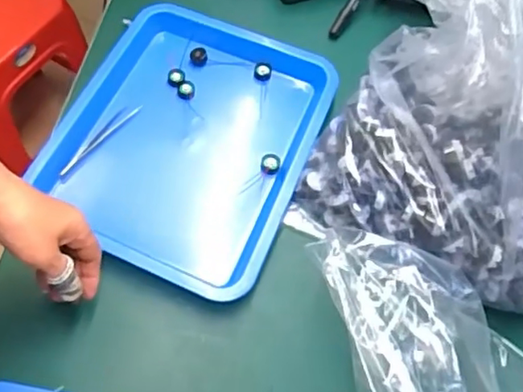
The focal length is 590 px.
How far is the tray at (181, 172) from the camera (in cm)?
67.3
